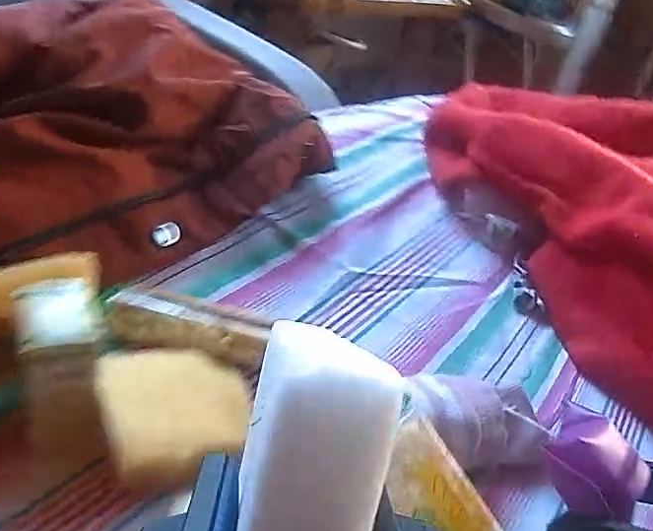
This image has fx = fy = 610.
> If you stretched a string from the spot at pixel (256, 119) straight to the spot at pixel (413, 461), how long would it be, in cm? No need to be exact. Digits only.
26
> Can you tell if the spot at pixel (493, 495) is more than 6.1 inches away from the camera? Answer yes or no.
yes
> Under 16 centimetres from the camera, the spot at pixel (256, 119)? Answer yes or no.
no
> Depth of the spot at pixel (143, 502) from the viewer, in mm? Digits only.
232
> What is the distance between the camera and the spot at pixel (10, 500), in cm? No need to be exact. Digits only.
21
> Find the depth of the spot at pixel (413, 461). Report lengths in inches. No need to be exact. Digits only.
9
